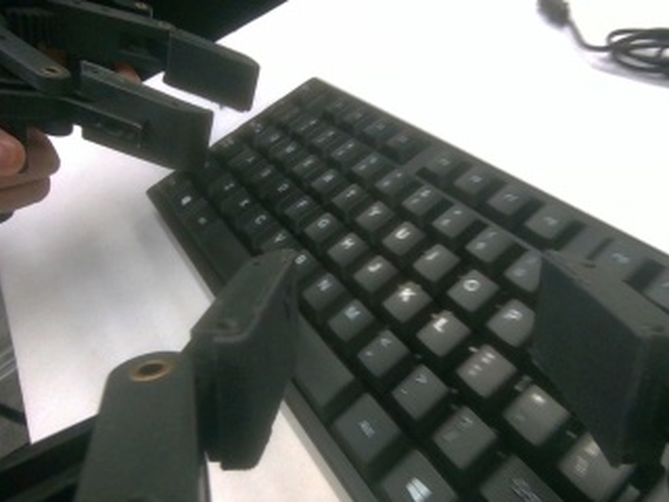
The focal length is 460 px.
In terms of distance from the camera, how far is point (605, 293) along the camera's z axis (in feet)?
0.243

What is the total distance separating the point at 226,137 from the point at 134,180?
8.2 centimetres

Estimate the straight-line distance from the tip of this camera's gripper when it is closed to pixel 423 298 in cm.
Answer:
5.3

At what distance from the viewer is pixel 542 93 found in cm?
24.9

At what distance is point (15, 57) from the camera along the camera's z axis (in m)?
0.152

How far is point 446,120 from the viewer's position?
0.853ft

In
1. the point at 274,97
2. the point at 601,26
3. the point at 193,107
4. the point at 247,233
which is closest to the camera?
the point at 193,107

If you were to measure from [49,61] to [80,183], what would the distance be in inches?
7.97

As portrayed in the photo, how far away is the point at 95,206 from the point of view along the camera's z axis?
0.312 metres

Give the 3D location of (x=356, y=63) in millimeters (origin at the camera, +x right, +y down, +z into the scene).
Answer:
(17, -138, 334)

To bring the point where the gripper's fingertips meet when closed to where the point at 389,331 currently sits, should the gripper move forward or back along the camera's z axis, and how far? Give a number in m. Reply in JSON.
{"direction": "forward", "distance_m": 0.055}

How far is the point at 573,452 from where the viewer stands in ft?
0.379

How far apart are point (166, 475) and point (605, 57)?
0.992 ft

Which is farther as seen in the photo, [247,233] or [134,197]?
[134,197]

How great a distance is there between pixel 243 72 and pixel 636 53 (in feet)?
0.689

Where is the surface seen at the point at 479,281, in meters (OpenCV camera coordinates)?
(0.052, 0.011, 0.157)

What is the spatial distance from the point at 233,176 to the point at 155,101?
10.1 centimetres

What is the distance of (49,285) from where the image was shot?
272mm

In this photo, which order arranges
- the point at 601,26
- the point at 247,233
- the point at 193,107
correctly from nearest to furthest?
the point at 193,107, the point at 247,233, the point at 601,26

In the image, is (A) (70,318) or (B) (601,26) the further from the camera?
(B) (601,26)

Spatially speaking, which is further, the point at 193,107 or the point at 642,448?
the point at 193,107

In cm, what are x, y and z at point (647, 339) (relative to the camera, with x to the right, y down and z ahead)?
(4.6, 1.3, 6.2)

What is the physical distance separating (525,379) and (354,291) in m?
0.073

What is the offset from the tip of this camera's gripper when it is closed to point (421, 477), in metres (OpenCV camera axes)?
(0.005, 0.057, 0.015)

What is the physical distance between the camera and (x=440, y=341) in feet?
0.486

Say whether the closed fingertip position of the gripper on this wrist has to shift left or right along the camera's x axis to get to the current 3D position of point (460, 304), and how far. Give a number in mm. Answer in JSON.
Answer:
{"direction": "right", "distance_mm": 25}

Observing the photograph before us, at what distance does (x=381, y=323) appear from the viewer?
16.3 centimetres
